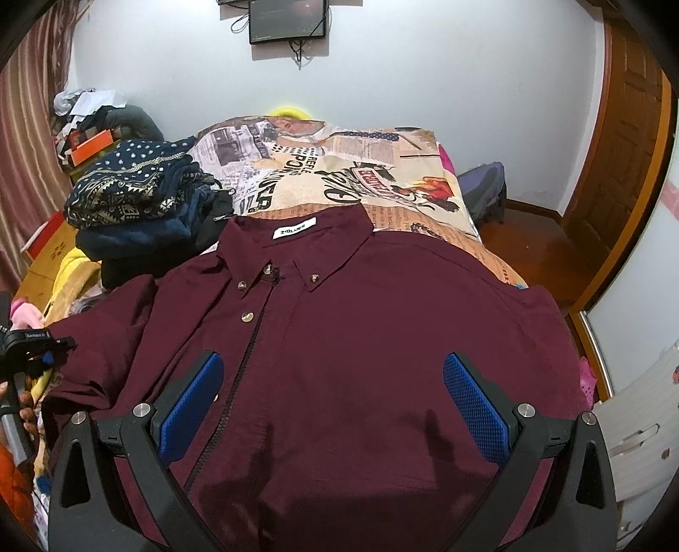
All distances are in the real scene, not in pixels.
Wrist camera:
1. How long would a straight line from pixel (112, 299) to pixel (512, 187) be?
212.6 centimetres.
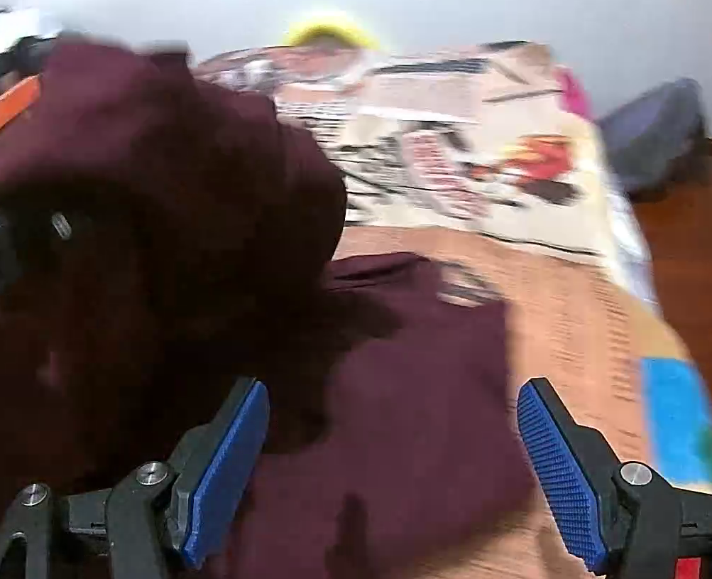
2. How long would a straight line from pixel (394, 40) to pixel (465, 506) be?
146.1 centimetres.
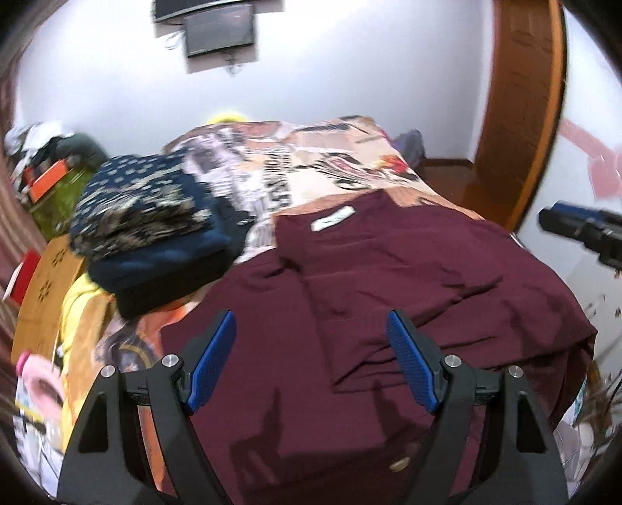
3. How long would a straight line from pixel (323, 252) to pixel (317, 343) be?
12.1 centimetres.
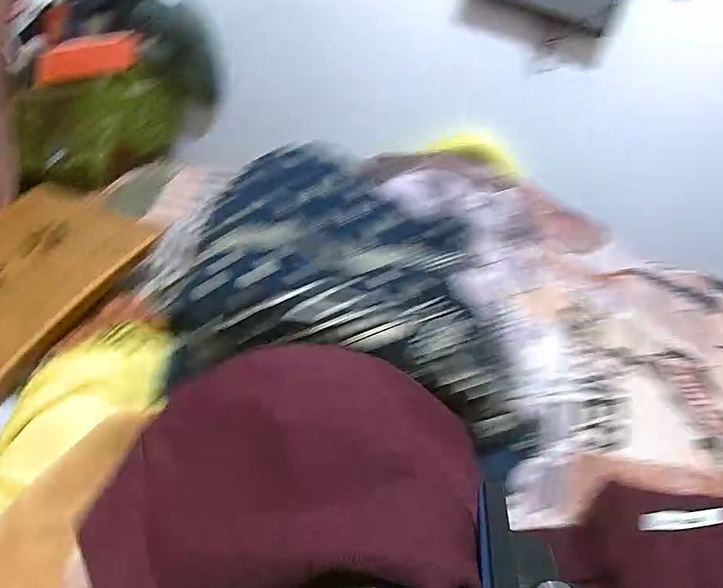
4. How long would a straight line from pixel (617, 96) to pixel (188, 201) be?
116.1 centimetres.
